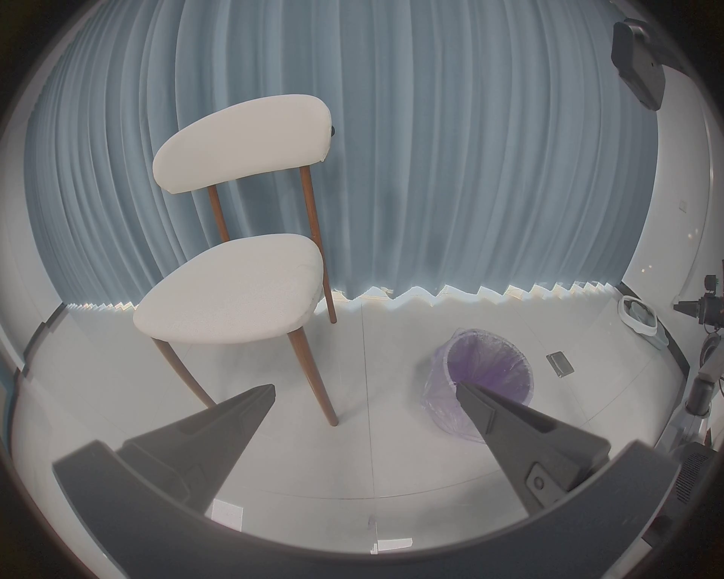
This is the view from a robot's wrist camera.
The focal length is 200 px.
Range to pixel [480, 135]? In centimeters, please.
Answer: It's about 52.7 cm away.
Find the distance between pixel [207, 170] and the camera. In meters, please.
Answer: Roughly 0.372 m from the viewpoint.
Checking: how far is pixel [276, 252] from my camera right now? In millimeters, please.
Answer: Close to 394 mm.
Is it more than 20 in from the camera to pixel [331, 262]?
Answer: yes
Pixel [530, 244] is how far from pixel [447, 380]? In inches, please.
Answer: The distance is about 34.5 in.
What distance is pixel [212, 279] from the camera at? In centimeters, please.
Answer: 32.4 cm from the camera.
